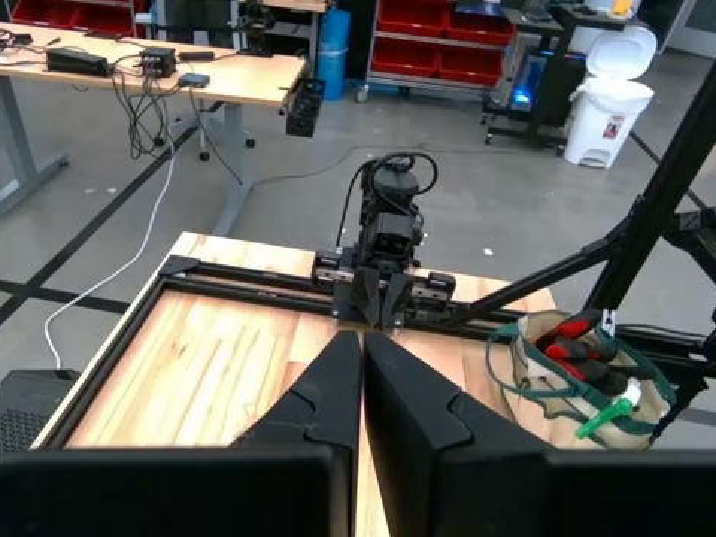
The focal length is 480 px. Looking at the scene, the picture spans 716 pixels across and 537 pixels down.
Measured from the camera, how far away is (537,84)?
157.41 inches

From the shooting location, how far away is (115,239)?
2.378 m

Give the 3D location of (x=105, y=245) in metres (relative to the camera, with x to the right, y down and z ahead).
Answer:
(-1.270, -0.116, 2.320)

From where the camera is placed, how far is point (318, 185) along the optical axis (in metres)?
3.092

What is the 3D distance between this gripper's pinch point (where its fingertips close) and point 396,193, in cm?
54.1

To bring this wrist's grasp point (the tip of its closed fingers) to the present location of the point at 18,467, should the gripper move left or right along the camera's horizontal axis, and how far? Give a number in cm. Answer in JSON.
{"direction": "left", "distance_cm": 2.6}

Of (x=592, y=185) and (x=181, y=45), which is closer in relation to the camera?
(x=181, y=45)

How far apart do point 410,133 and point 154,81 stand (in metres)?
2.441

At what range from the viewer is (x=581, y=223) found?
3.121 meters

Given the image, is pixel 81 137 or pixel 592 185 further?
pixel 592 185

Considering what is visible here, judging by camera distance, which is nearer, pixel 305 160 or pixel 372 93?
pixel 305 160

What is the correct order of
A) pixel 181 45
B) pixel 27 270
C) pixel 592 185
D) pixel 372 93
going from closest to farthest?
pixel 27 270
pixel 181 45
pixel 592 185
pixel 372 93

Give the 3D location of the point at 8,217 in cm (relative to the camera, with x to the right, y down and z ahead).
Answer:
(-185.4, -27.4, 239.9)

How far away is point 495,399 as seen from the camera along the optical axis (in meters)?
0.752

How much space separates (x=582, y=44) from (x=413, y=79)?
1.333 meters

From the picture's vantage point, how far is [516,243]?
2829 millimetres

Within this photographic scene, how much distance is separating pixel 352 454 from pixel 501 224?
305.7 cm

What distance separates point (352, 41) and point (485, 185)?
6.328 feet

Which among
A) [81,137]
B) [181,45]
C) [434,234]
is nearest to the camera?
[181,45]

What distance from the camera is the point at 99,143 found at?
10.452 ft

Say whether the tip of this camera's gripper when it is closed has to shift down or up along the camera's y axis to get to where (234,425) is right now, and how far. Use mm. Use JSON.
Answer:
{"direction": "down", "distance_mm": 195}

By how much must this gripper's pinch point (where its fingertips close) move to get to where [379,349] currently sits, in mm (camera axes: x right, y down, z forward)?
(3, -4, -16)

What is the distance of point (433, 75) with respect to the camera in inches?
173.51

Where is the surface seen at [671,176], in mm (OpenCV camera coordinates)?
(404, -119, 656)

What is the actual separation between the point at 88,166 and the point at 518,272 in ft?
8.726

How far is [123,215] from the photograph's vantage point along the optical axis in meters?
2.564

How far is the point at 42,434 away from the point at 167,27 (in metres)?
2.897
